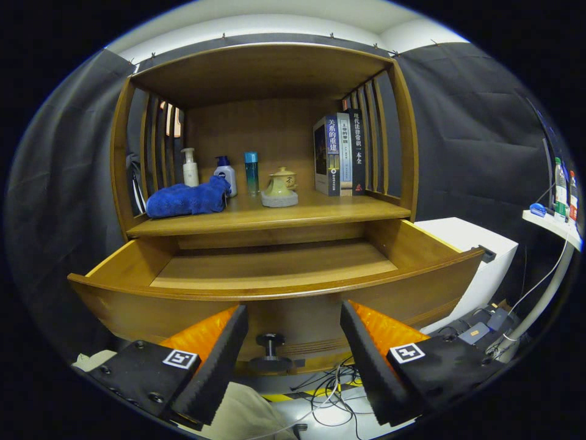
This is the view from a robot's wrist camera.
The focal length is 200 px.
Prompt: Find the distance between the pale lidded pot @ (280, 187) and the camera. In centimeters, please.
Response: 42.6 centimetres

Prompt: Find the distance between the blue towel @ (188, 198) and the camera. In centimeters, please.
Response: 35.9 centimetres

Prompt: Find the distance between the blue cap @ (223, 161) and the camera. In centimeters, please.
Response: 55.9 centimetres

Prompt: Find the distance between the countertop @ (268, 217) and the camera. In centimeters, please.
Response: 34.1 centimetres

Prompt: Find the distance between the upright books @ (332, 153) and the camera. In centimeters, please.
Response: 48.7 centimetres

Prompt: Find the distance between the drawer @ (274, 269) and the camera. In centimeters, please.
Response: 39.5 centimetres

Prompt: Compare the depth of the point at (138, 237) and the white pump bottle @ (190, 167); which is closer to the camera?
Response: the point at (138, 237)

